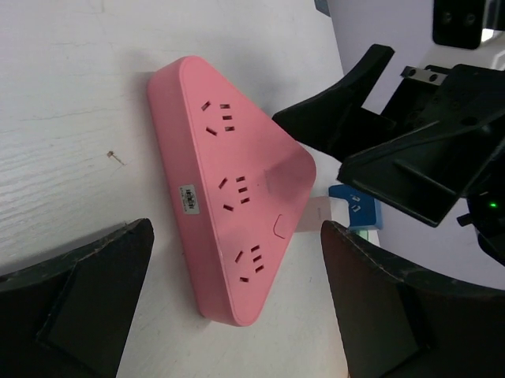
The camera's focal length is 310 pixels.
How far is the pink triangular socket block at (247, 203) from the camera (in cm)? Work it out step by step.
Physical size ≈ 13.1 cm
Edge pixels: (217, 71), (268, 291)
Size in pixels = √((268 - 217)² + (291 - 71)²) = 226 px
Distance = focal length × physical size / size in pixels = 310 × 13.1 / 226 = 18.0 cm
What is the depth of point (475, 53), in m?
0.216
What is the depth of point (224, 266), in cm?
16.3
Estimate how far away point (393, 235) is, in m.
0.742
